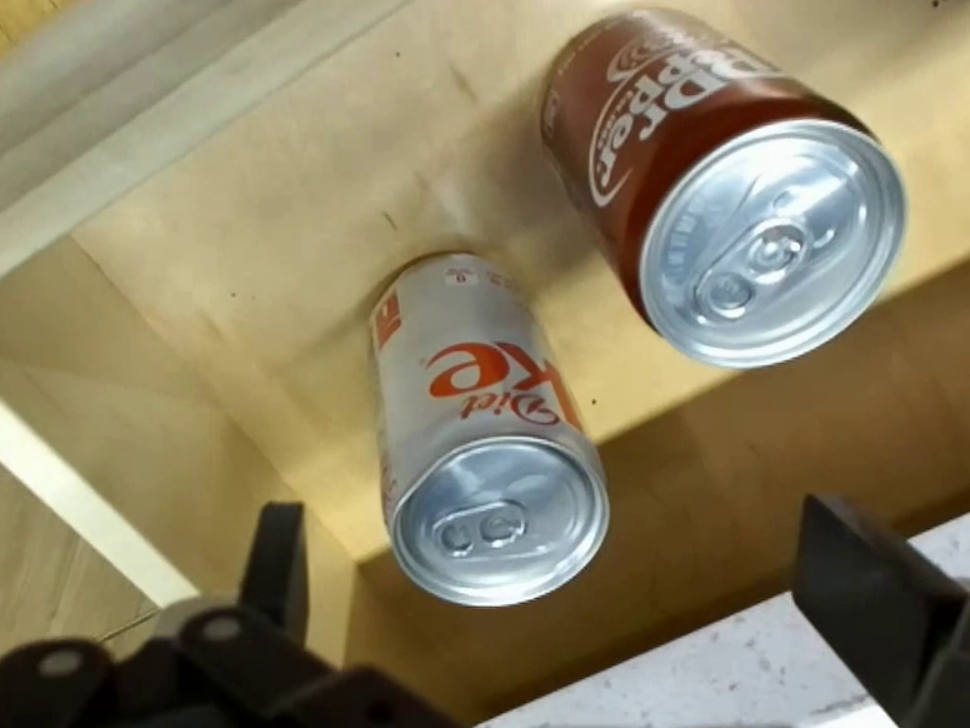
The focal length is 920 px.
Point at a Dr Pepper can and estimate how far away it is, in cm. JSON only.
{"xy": [730, 180], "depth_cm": 17.8}
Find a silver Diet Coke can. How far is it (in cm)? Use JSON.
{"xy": [498, 508], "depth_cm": 21.1}
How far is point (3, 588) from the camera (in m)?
0.55
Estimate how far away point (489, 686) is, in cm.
38.6
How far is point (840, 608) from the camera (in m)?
0.15
